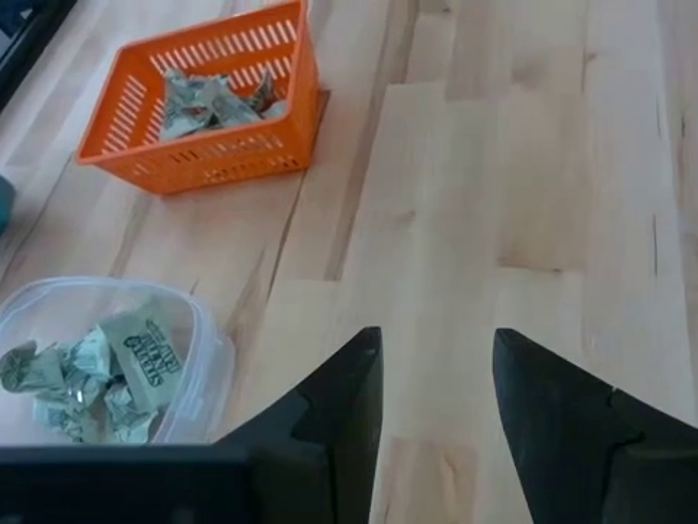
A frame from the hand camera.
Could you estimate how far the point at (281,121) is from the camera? 27.8 cm.
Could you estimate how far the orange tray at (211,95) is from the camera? 35.5 cm.
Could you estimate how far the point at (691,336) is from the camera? 19.9 cm.
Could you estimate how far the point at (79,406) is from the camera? 28.1 cm.
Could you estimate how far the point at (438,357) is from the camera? 23.6 cm.
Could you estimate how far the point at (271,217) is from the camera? 31.8 cm.
